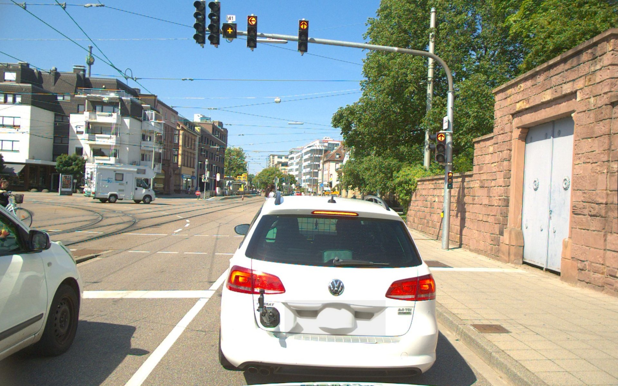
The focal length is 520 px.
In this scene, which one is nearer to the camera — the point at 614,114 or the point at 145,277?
the point at 614,114

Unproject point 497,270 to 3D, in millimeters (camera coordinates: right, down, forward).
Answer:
(3657, 1528, 10358)

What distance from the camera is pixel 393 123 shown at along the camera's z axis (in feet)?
88.5

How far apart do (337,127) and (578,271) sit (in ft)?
65.7

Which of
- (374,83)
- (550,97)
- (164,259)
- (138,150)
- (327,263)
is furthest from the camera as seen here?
(138,150)

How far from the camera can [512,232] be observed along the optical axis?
1154cm

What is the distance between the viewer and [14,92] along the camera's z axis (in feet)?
209

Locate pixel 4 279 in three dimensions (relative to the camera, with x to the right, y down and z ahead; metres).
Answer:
(-2.20, 0.60, 3.69)

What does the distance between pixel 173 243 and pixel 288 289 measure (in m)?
10.8

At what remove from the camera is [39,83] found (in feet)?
228

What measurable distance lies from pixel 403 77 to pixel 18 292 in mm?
22282

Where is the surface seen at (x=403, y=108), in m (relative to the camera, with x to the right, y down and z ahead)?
(4.17, -3.59, 24.17)

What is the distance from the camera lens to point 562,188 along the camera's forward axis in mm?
10033

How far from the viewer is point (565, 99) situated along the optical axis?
9.56 m

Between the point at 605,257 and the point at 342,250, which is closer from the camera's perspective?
the point at 342,250

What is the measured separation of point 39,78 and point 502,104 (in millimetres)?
71853

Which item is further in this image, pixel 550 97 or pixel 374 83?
pixel 374 83

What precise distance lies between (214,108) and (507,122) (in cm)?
1835

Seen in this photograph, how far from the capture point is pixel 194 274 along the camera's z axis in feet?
29.6

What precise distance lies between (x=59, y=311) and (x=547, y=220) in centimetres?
916

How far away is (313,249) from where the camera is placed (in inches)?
147

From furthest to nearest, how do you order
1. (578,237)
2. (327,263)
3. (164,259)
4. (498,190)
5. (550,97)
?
(498,190) > (164,259) > (550,97) > (578,237) > (327,263)

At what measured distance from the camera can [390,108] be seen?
945 inches
